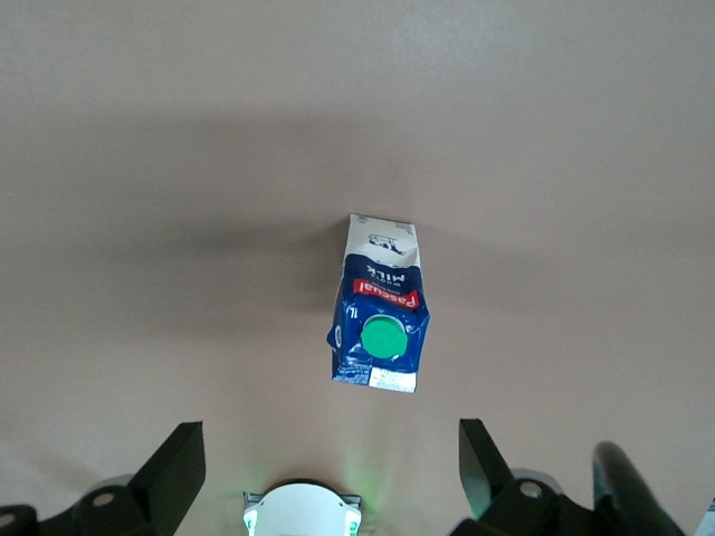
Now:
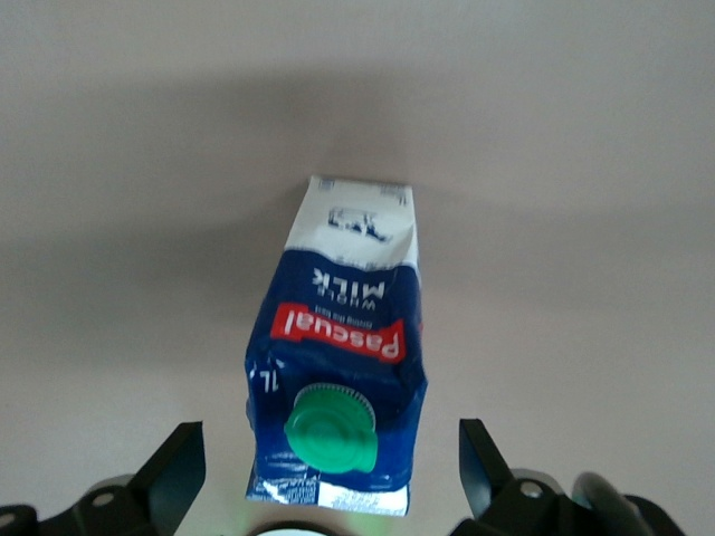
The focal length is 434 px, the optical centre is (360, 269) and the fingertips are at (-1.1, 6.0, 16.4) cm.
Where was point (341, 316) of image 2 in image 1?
[384, 288]
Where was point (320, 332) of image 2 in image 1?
[376, 292]
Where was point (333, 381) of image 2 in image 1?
[384, 314]
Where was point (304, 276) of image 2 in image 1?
[362, 267]
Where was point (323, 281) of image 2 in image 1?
[372, 271]
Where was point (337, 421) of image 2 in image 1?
[387, 330]
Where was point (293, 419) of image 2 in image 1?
[365, 330]
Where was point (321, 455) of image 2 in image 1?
[378, 348]
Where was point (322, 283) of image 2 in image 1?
[372, 271]
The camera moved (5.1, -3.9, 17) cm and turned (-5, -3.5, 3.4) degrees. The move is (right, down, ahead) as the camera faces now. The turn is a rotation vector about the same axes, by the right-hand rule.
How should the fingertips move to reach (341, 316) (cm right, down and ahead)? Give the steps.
In image 1: (384, 288)
Lens distortion: small
Corrected for the turn = (384, 288) rotated by (5, 3.5, -3.4) degrees = (411, 248)
Disparity in x = 411 - 341 = 70 px
Pixels from centre = 411 - 360 = 51 px
Depth = (focal length * move right - pixels from centre * move ahead) / disparity = (434 * 5.1 - 51 * 17) / 70 = (2213.4 - 867) / 70 = 1346.4 / 70 = 19.2 cm
Right of the camera = (x - centre x) * depth / focal length = (341 - 360) * 19.2 / 434 = -0.8 cm
Down from the camera = (y - centre y) * depth / focal length = (316 - 269) * 19.2 / 434 = 2.1 cm
From the fingertips = (right, down, depth) - fingertips = (-0.8, 2.1, 19.2) - (-1.1, 6.0, 16.4) = (0.3, -3.9, 2.8) cm
Is that point where the fingertips would close? no
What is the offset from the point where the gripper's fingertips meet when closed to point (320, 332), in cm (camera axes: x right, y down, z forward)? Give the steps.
In image 1: (376, 292)
Lens distortion: small
Corrected for the turn = (376, 292) rotated by (5, 3.5, -3.4) degrees = (403, 252)
Disparity in x = 403 - 320 = 83 px
Pixels from centre = 403 - 360 = 43 px
Depth = (focal length * move right - pixels from centre * move ahead) / disparity = (434 * 5.1 - 43 * 17) / 83 = (2213.4 - 731) / 83 = 1482.4 / 83 = 17.9 cm
Right of the camera = (x - centre x) * depth / focal length = (320 - 360) * 17.9 / 434 = -1.6 cm
Down from the camera = (y - centre y) * depth / focal length = (332 - 269) * 17.9 / 434 = 2.6 cm
From the fingertips = (right, down, depth) - fingertips = (-1.6, 2.6, 17.9) - (-1.1, 6.0, 16.4) = (-0.5, -3.4, 1.5) cm
Is that point where the fingertips would close? no
